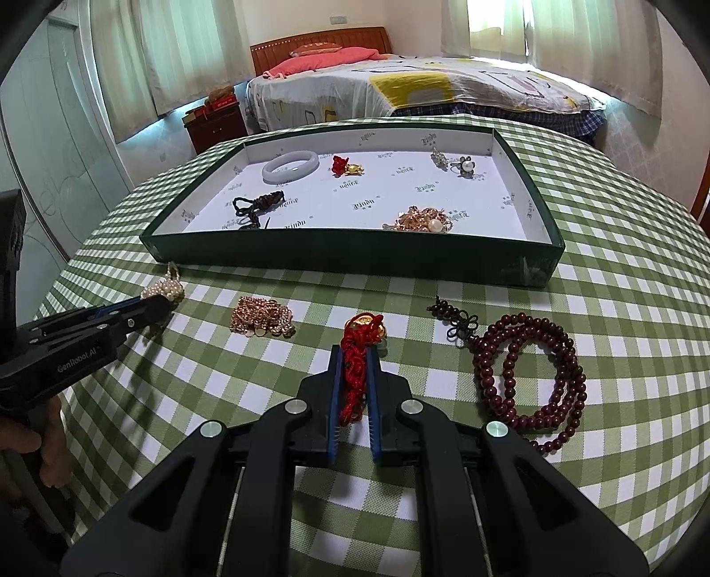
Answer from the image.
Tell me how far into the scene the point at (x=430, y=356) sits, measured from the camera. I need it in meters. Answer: Maybe 0.130 meters.
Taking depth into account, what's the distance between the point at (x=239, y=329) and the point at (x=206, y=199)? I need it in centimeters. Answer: Close to 21.0 centimeters.
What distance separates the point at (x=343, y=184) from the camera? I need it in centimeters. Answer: Its depth is about 25.2 centimeters.
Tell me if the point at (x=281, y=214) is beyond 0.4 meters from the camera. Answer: No
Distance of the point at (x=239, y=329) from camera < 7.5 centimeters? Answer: No
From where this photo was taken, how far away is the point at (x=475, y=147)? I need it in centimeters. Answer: I'd estimate 26.6 centimeters.
